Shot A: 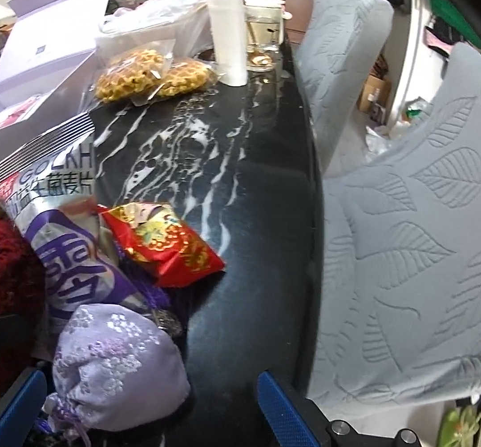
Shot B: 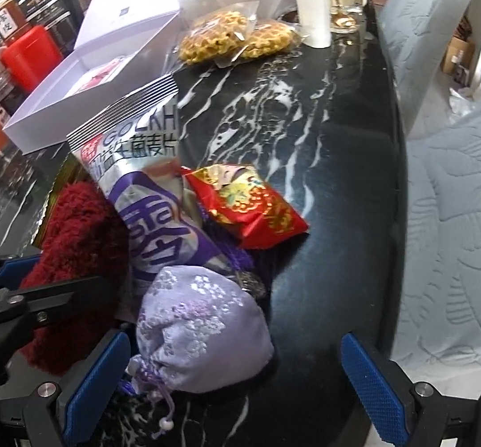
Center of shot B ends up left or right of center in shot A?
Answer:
left
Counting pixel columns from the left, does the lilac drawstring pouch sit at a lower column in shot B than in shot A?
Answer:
no
